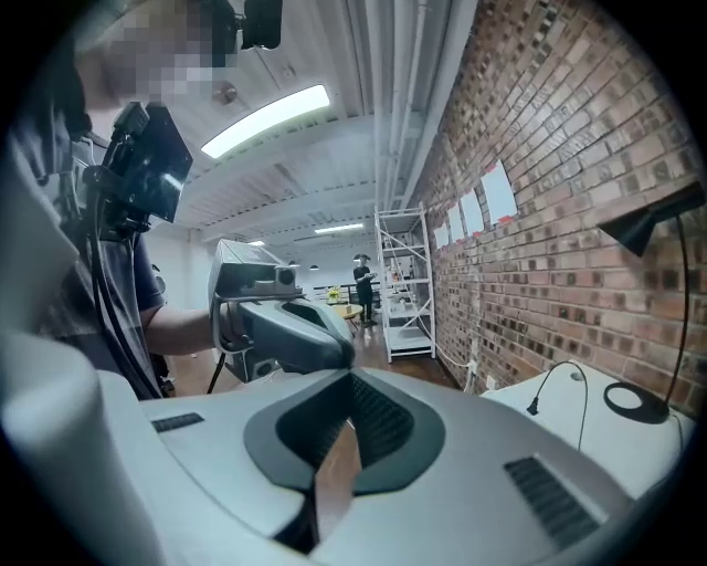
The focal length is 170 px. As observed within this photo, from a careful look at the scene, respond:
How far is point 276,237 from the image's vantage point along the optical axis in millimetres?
4358

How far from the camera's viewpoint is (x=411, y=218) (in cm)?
204.8

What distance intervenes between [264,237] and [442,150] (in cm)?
464.6

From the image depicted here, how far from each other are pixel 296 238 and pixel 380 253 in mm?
3077

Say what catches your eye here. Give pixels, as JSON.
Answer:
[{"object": "plug", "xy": [530, 408]}]

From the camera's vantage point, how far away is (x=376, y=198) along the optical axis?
2835mm

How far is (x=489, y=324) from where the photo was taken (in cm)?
84.9

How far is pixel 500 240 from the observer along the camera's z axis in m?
0.71

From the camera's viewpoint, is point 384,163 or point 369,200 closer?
point 384,163

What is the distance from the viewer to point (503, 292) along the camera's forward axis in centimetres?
72.9

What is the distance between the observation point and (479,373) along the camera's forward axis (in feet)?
2.95

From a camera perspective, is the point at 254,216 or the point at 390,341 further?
the point at 254,216

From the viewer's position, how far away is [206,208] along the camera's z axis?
2.77 meters

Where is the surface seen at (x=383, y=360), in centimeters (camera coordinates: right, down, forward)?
(39.9, 101.5, 199.1)

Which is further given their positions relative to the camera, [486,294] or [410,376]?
[410,376]

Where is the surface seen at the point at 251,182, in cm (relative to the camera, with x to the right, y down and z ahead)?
(-177.4, -172.6, 242.3)

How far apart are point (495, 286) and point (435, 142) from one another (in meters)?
1.37

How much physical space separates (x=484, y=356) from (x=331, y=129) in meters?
2.53
